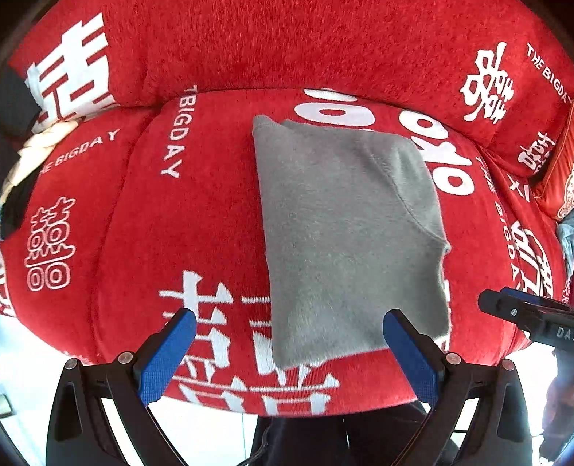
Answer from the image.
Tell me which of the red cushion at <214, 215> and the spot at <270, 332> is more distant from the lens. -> the red cushion at <214, 215>
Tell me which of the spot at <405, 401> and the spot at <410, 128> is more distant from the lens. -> the spot at <410, 128>
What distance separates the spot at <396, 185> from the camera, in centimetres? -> ~23.4 centimeters
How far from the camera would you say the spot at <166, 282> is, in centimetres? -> ~23.7 centimeters
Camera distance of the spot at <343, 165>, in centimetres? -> ~24.1 centimeters
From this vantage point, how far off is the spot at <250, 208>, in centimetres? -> ~26.7 centimeters
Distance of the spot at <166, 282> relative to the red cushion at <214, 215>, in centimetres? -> ~10.1 centimeters
